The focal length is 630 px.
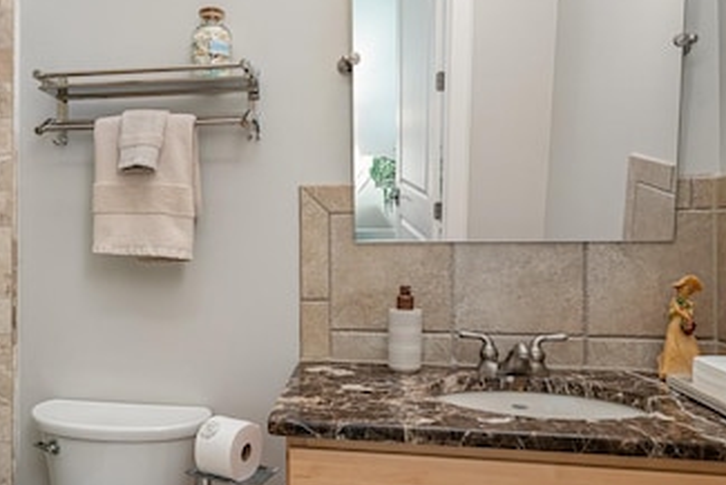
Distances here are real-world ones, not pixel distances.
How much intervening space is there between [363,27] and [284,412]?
0.94 metres

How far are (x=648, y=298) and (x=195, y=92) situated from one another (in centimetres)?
119

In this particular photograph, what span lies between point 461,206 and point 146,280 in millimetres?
813

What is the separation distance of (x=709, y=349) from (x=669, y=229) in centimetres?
29

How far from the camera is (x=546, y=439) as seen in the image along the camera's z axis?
3.53 ft

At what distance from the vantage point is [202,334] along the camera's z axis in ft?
5.21

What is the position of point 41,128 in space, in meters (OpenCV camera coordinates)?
(-0.85, -0.30, 1.52)

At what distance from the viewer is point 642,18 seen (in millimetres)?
1583

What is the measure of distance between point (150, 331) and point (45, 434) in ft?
1.18

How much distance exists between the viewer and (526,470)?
1.09m

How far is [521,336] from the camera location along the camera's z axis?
159cm

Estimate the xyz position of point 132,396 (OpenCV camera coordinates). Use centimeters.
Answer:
(-61, 41, 158)

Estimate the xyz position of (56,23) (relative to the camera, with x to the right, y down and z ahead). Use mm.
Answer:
(-829, -597, 1576)

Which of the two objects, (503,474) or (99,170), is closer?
(503,474)

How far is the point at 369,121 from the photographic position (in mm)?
1565

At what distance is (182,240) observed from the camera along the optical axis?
58.1 inches

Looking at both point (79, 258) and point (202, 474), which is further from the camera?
point (79, 258)

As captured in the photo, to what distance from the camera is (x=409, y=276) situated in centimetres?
159

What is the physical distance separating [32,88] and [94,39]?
8.7 inches

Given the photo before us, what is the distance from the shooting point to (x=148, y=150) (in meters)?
1.42
